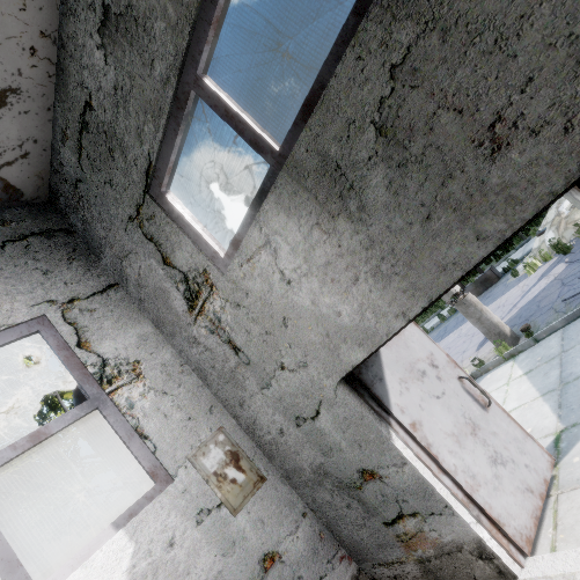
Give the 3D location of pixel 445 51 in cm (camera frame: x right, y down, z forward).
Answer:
(89, -136, 215)

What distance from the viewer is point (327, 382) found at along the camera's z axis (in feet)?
11.7

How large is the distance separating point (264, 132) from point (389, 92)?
1144mm

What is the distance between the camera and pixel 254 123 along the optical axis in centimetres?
317

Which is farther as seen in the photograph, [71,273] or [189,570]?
[71,273]

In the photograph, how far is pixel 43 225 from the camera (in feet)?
17.2

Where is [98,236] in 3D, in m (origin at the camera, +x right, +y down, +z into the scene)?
(-2.60, -0.72, 5.06)

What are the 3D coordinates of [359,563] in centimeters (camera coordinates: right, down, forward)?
(81, 319, 425)

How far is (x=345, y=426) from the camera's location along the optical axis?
362 centimetres

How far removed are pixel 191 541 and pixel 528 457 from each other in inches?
140

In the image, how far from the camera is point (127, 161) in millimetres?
4144

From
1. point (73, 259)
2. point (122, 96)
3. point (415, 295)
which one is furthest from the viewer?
point (73, 259)

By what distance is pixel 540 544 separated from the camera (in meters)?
3.32

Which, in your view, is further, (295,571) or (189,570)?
(295,571)

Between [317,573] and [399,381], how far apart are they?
2.37 metres

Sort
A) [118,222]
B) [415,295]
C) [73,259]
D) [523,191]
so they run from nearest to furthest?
1. [523,191]
2. [415,295]
3. [118,222]
4. [73,259]

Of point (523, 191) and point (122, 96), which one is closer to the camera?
point (523, 191)

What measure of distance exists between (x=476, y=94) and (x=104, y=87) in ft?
12.0

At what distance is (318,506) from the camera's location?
4320mm

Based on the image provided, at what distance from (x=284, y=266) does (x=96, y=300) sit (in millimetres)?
2932

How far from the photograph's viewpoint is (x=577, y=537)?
3.10 metres

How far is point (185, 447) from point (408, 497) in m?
2.44

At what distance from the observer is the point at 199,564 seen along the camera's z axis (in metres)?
3.58
